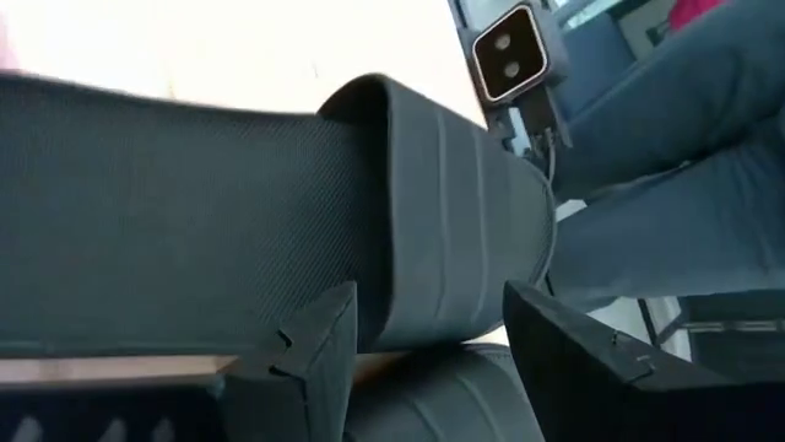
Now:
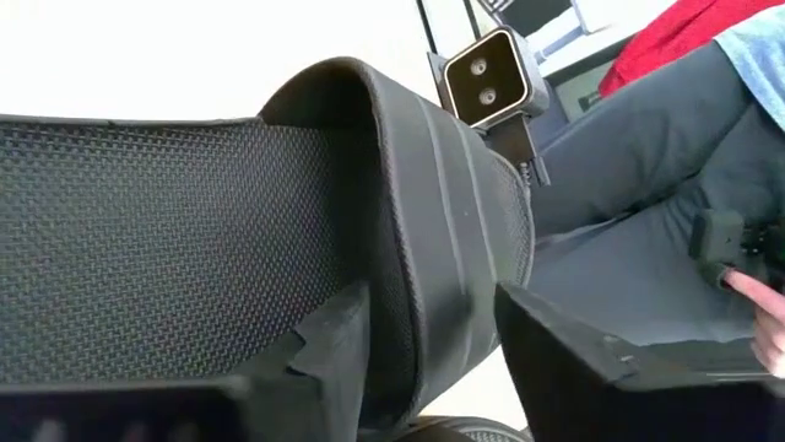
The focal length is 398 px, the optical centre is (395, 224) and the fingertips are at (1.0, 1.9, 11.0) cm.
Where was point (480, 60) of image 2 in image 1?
[504, 35]
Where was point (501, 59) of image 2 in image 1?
[522, 34]
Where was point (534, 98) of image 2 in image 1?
[554, 69]
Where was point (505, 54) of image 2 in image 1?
[527, 30]
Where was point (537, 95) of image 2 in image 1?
[557, 65]
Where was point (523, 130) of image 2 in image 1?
[545, 99]
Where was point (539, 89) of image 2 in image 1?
[558, 59]
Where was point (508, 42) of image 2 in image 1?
[528, 18]
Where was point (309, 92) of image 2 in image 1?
[354, 98]
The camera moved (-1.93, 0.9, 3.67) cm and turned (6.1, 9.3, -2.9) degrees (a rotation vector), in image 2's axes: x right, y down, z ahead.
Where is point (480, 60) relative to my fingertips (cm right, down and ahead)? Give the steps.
Match in image 1: (504, 35)
Lens distortion: small
With the camera's turn undone = (504, 35) rotated by (-6.1, -9.3, 2.9) degrees = (441, 93)
Shift in x = 441 - 480 = -39 px
Pixels from centre = 441 - 395 = 46 px
Depth = (focal length * move right - pixels from centre * move ahead) / shift = (398 * (-1.93) - 46 * 3.67) / (-39) = (-768.14 - 168.82) / (-39) = -936.96 / (-39) = 24.0 cm
Right of the camera = (x - centre x) * depth / focal length = (480 - 395) * 24.0 / 398 = 5.1 cm
Down from the camera = (y - centre y) * depth / focal length = (60 - 224) * 24.0 / 398 = -9.9 cm
From the fingertips = (right, down, depth) - fingertips = (5.1, -9.9, 24.0) - (1.0, 1.9, 11.0) = (4.1, -11.8, 13.0) cm
Between the fingers? no
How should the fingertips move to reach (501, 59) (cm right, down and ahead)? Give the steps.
Match in image 1: (522, 34)
Lens distortion: small
With the camera's turn undone = (522, 34) rotated by (-6.1, -9.3, 2.9) degrees = (458, 94)
Shift in x = 458 - 501 = -43 px
Pixels from centre = 458 - 395 = 63 px
Depth = (focal length * move right - pixels from centre * move ahead) / shift = (398 * (-1.93) - 63 * 3.67) / (-43) = (-768.14 - 231.21) / (-43) = -999.35 / (-43) = 23.2 cm
Right of the camera = (x - centre x) * depth / focal length = (501 - 395) * 23.2 / 398 = 6.2 cm
Down from the camera = (y - centre y) * depth / focal length = (59 - 224) * 23.2 / 398 = -9.6 cm
From the fingertips = (right, down, depth) - fingertips = (6.2, -9.6, 23.2) - (1.0, 1.9, 11.0) = (5.2, -11.5, 12.2) cm
Between the fingers? no
